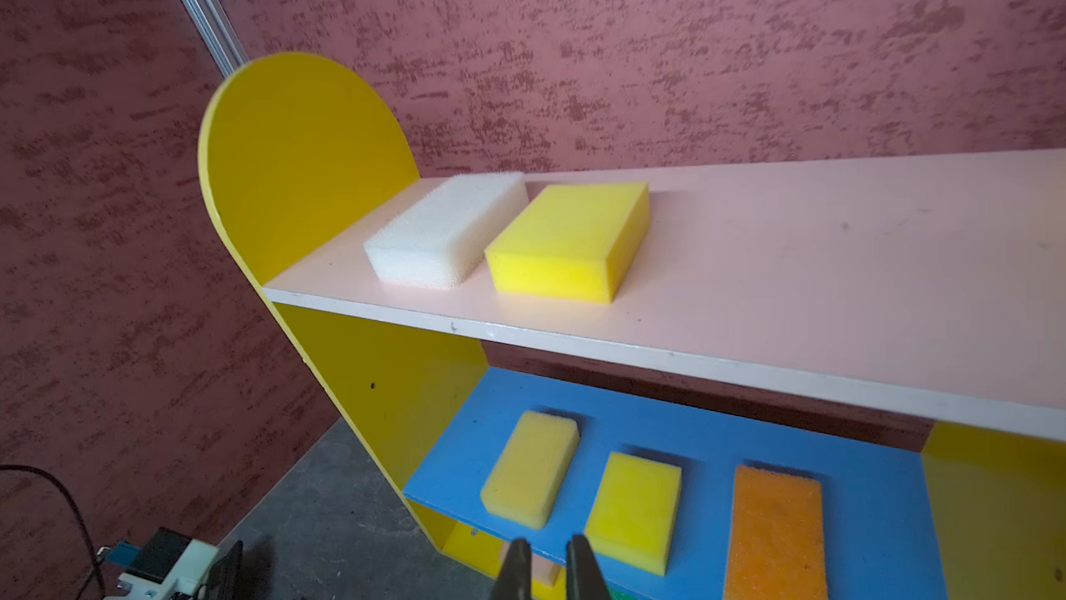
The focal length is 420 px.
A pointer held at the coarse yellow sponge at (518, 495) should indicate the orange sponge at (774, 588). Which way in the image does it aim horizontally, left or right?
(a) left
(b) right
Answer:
b
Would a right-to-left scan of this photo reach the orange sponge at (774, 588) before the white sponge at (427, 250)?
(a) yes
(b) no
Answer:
a
